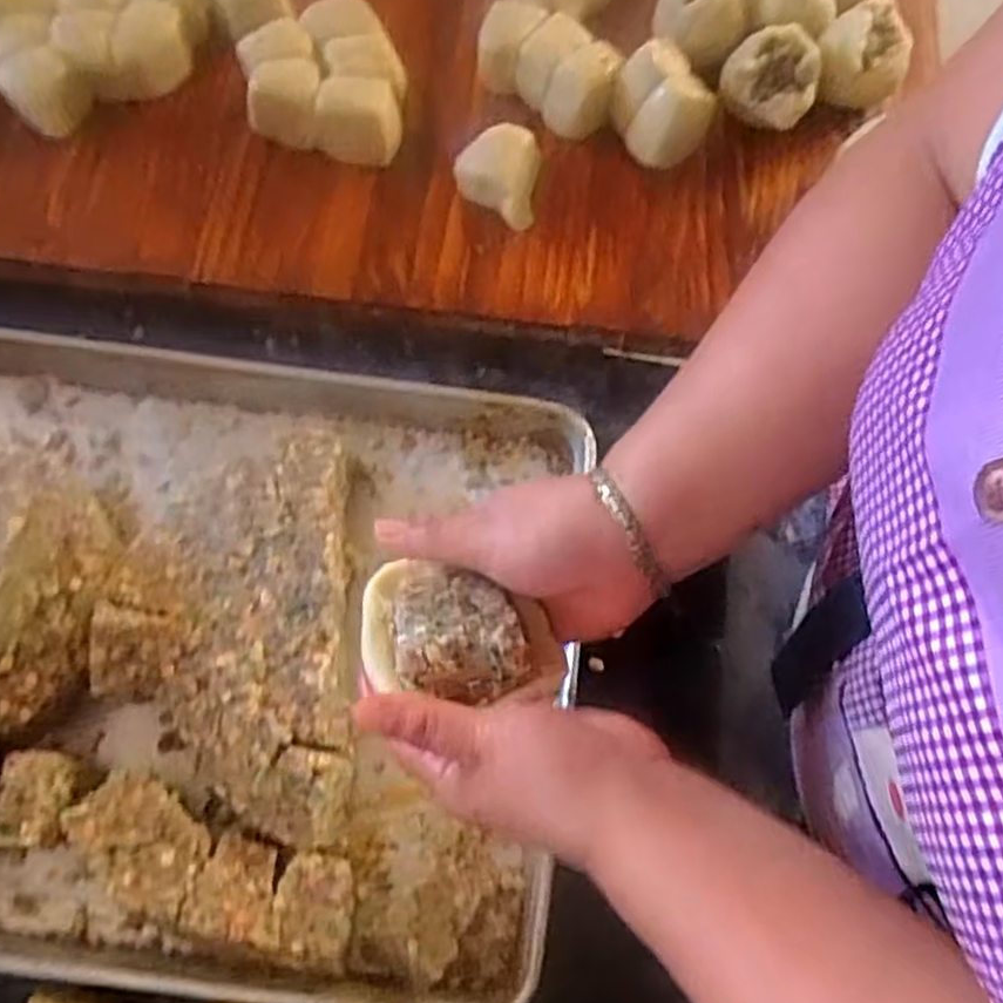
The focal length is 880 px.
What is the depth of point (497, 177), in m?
0.651
